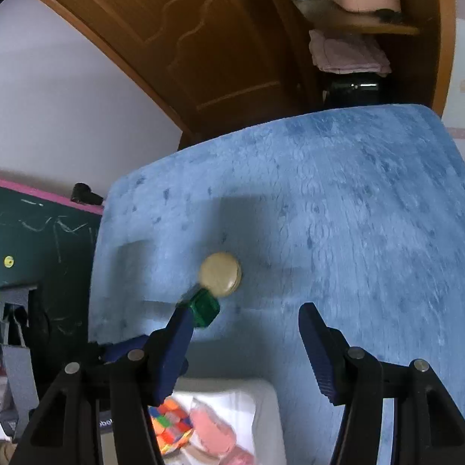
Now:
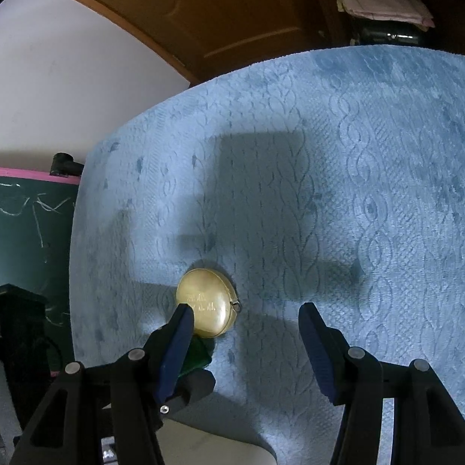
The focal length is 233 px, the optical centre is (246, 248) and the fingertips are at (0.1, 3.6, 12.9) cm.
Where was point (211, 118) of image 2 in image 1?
[219, 165]
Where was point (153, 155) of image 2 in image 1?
[177, 189]
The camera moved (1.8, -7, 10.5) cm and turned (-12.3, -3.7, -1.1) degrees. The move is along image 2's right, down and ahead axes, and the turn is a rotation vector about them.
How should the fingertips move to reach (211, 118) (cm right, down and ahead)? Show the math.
Same point in image 1: (219, 165)
Lens distortion: too large to triangulate
Estimated depth: about 20.0 cm
Right of the camera: about -3.4 cm
Down from the camera: about -12.6 cm
Offset = (right, down, depth) - fingertips = (-3.4, -12.6, 20.0) - (0.1, 3.6, 12.9) = (-3.5, -16.2, 7.1) cm
Between the fingers? no
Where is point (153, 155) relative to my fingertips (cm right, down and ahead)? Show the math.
Same point in image 1: (177, 189)
Lens distortion: too large to triangulate
Estimated depth: about 23.4 cm
Right of the camera: about -10.6 cm
Down from the camera: about -10.5 cm
Offset = (right, down, depth) - fingertips = (-10.6, -10.5, 23.4) - (0.1, 3.6, 12.9) = (-10.7, -14.1, 10.5) cm
Between the fingers? no
